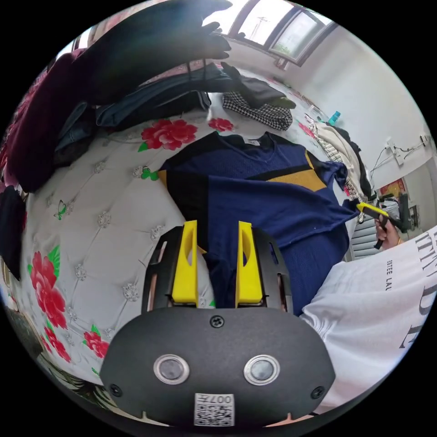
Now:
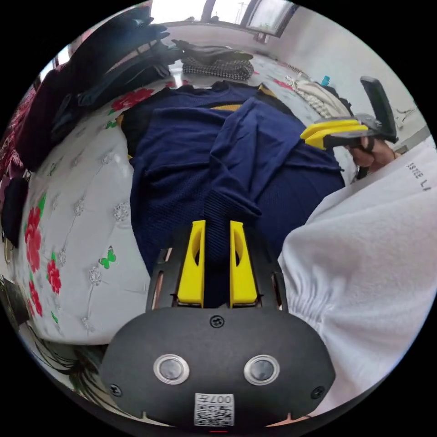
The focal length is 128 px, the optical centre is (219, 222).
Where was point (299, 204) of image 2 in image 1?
[320, 278]
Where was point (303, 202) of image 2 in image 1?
[322, 275]
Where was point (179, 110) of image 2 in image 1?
[242, 186]
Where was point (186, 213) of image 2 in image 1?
hidden
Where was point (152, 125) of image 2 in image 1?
[215, 202]
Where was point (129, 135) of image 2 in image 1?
[190, 213]
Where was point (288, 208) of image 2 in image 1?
[314, 283]
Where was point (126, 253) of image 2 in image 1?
hidden
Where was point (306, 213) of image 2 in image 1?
[323, 283]
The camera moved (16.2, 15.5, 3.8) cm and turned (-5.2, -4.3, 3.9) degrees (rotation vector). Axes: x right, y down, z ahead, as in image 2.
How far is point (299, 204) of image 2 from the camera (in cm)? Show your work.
Same point in image 1: (320, 278)
Lens distortion: too large to triangulate
Depth ≈ 23.9 cm
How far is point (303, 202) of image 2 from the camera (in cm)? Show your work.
Same point in image 1: (322, 275)
Lens distortion: too large to triangulate
Depth ≈ 24.3 cm
